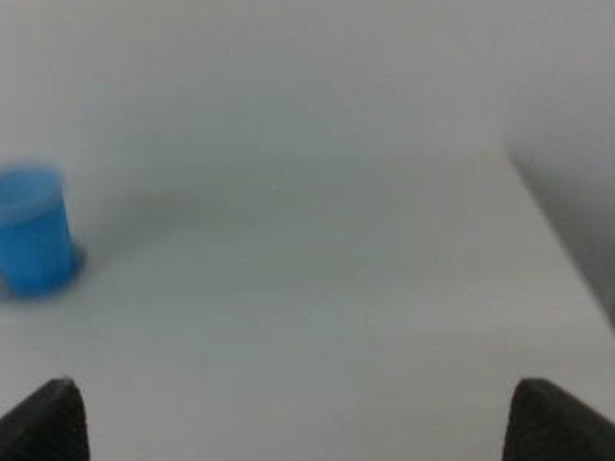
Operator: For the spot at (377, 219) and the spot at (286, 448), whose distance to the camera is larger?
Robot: spot at (377, 219)
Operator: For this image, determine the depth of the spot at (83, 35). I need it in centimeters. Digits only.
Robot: 56.3
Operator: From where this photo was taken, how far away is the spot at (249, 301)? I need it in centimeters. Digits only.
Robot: 48.0
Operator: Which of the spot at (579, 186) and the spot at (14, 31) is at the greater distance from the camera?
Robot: spot at (579, 186)
